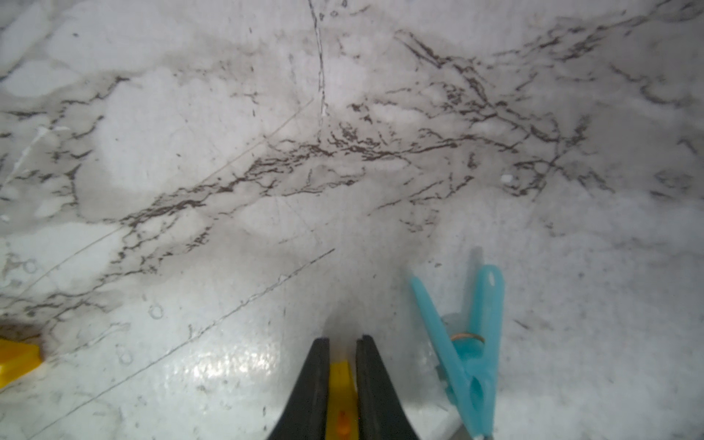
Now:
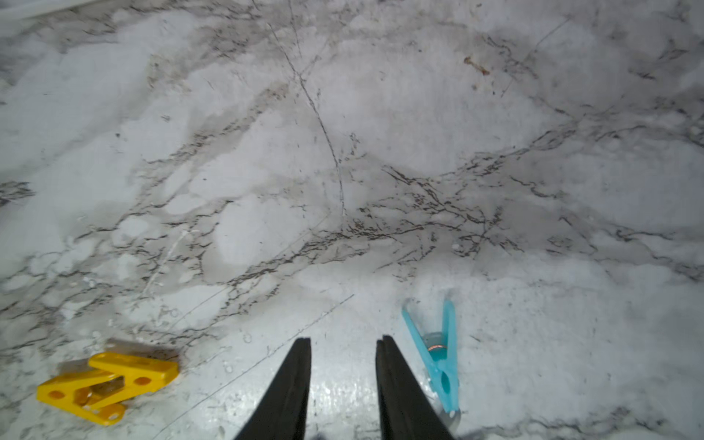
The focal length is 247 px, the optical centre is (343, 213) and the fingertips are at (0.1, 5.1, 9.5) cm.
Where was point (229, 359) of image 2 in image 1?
[126, 343]
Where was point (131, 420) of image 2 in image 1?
out of view
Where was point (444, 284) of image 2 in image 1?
[482, 239]
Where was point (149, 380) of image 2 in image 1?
out of view
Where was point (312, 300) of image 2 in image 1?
[264, 255]
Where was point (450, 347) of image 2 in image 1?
[488, 341]
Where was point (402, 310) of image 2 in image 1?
[411, 277]
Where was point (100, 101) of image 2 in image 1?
out of view
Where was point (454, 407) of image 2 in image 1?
[485, 429]
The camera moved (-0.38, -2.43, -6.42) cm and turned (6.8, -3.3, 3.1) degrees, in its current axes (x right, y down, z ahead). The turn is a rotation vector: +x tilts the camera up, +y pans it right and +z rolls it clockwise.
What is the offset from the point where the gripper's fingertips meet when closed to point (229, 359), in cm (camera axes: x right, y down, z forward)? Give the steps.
In image 1: (126, 343)
Lens distortion: small
Without the rotation = (126, 343) rotated by (-6.8, 3.3, -3.1) degrees = (143, 387)
Parallax in x = 143 − 229 = -86 px
Pixels from centre = 143 − 343 = -200 px
Depth = (focal length × move right − pixels from centre × move ahead) / parallax = (247 × (-0.38) − (-200) × (-6.42)) / (-86) = (-93.86 − 1284) / (-86) = -1377.86 / (-86) = 16.0 cm
Right of the camera ≈ -7.3 cm
Down from the camera ≈ 8.9 cm
From the fingertips = (right, down, depth) − fingertips = (-7.3, 8.9, 16.0) − (0.1, 5.1, 9.5) = (-7.4, 3.8, 6.5) cm
Is that point where the fingertips would close? no
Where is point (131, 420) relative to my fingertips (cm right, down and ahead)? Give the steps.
In image 1: out of view, so can't triangulate
Estimated depth ≈ 16.5 cm
Right of the camera ≈ -14.2 cm
Down from the camera ≈ 13.0 cm
From the fingertips = (right, down, depth) − fingertips = (-14.2, 13.0, 16.5) − (0.1, 5.1, 9.5) = (-14.3, 7.9, 7.0) cm
Is that point where the fingertips would close? no
